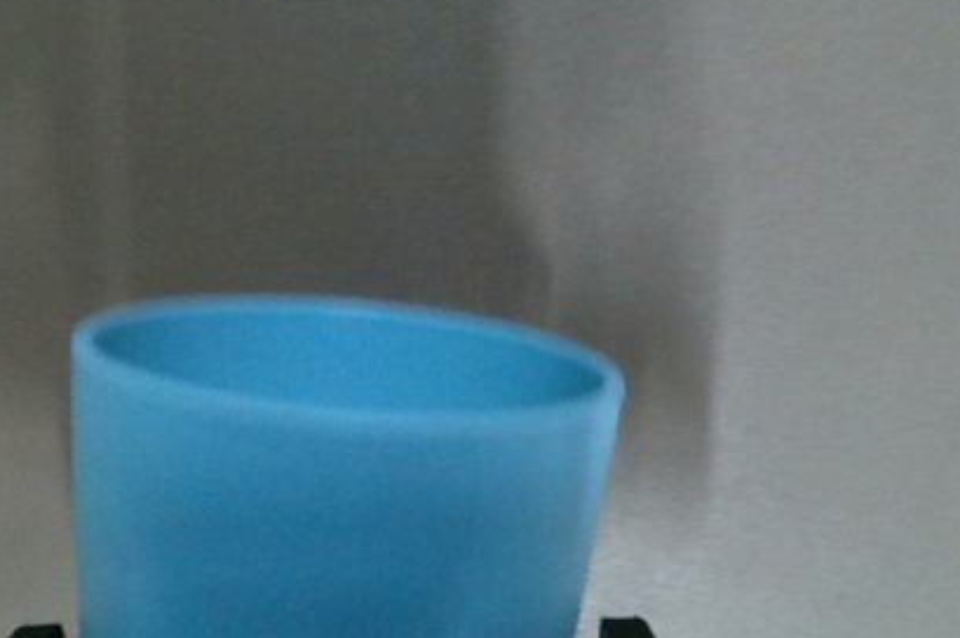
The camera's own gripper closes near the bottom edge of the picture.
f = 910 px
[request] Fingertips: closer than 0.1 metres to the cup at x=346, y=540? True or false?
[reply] True
